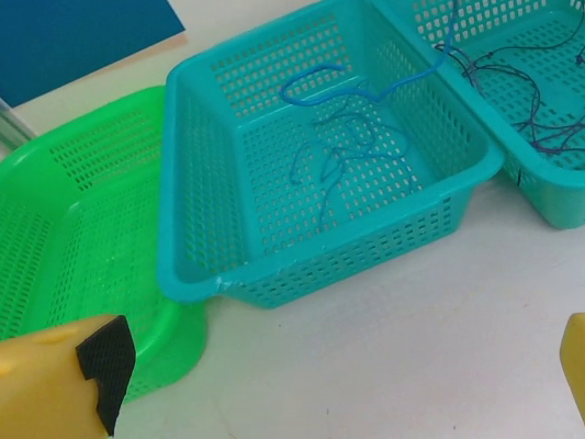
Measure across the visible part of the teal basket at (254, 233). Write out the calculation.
True size: about 24.9 cm
Edges: (161, 212), (450, 90)
Size in the image = sqrt((450 - 161)^2 + (212 - 90)^2) = 314 px
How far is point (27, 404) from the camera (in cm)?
6.6
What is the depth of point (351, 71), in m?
0.561
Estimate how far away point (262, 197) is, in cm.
47.2
